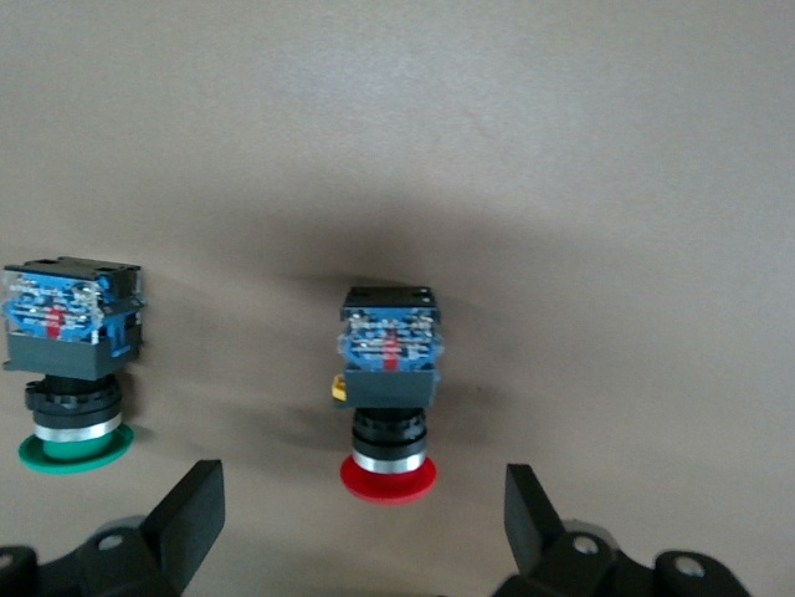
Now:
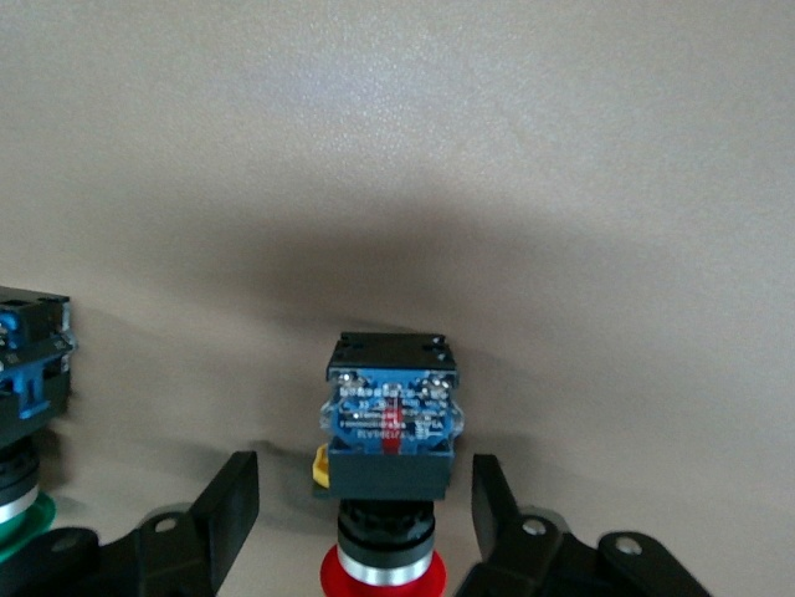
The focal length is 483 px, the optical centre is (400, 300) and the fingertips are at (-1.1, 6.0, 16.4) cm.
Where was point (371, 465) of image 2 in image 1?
[376, 381]
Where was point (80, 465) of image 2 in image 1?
[149, 400]
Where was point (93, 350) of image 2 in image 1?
[159, 307]
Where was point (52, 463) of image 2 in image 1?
[130, 396]
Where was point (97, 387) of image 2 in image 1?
[162, 337]
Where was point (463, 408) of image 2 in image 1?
[445, 338]
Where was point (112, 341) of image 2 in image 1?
[173, 300]
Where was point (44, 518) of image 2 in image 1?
[124, 441]
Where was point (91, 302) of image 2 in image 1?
[157, 270]
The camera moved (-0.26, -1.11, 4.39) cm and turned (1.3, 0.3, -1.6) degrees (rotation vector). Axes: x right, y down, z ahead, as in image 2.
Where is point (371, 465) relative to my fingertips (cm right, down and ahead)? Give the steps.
Match in image 1: (376, 381)
Lens distortion: small
Corrected for the turn = (376, 381) rotated by (-1.3, -0.3, 1.6) degrees = (371, 392)
Disparity in y = 392 − 465 = -73 px
Pixels from centre = 392 − 300 = 92 px
Depth = (focal length × move down − pixels from centre × move ahead) / disparity = (483 × (-1.11) − 92 × 4.39) / (-73) = (-536.13 − 403.88) / (-73) = -940.01 / (-73) = 12.9 cm
Right of the camera = (x − centre x) × depth / focal length = (371 − 400) × 12.9 / 483 = -0.8 cm
Down from the camera = (y − centre y) × depth / focal length = (465 − 300) × 12.9 / 483 = 4.4 cm
From the fingertips = (right, down, depth) − fingertips = (-0.8, 4.4, 12.9) − (-1.1, 6.0, 16.4) = (0.3, -1.6, -3.5) cm
Is that point where the fingertips would close? no
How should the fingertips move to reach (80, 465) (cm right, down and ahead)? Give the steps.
Match in image 1: (149, 400)
Lens distortion: small
Corrected for the turn = (149, 400) rotated by (-1.3, -0.3, 1.6) degrees = (142, 405)
Disparity in x = 142 − 80 = 62 px
Pixels from centre = 142 − 400 = -258 px
Depth = (focal length × move right − pixels from centre × move ahead) / disparity = (483 × (-0.26) − (-258) × 4.39) / 62 = (-125.58 − (-1132.62)) / 62 = 1007.04 / 62 = 16.2 cm
Right of the camera ≈ -10.9 cm
Down from the camera ≈ 5.6 cm
From the fingertips = (right, down, depth) − fingertips = (-10.9, 5.6, 16.2) − (-1.1, 6.0, 16.4) = (-9.8, -0.4, -0.2) cm
Is that point where the fingertips would close? no
